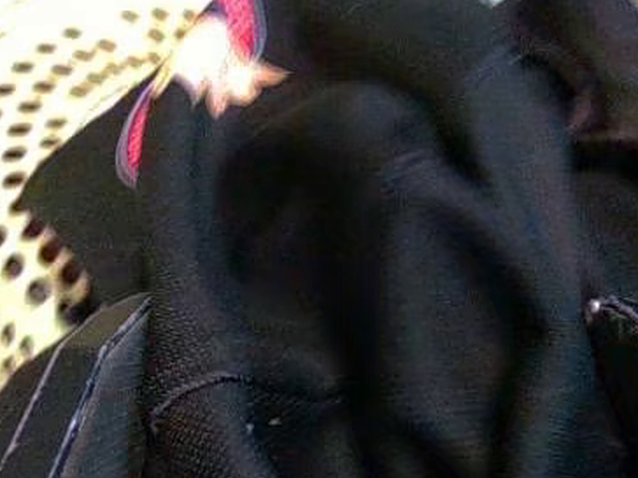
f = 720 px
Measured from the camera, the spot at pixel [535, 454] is 89 millimetres away.
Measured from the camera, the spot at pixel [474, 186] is 107 millimetres away.
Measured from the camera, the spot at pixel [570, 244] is 109 millimetres away.
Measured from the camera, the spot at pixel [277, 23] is 145 millimetres away.
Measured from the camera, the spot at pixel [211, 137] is 127 millimetres away.
